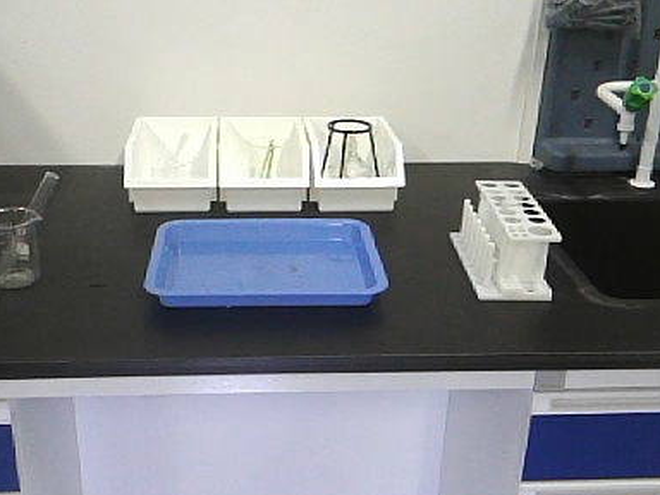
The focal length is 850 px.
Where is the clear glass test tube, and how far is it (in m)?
(24, 248), 1.210 m
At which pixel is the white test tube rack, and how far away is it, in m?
(501, 243), 1.166 m
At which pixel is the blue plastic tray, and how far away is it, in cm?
(191, 262), 128.3 cm
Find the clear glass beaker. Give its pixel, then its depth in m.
(16, 260), 1.216 m
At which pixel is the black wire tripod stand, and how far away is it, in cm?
(344, 128), 158.8 cm
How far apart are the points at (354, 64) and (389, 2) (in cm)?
12.7
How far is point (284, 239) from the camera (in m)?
1.339
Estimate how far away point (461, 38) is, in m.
1.604
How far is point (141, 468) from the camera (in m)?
1.536
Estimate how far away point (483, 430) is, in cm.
130.4
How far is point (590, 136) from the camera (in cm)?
167.1
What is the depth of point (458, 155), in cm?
168.1
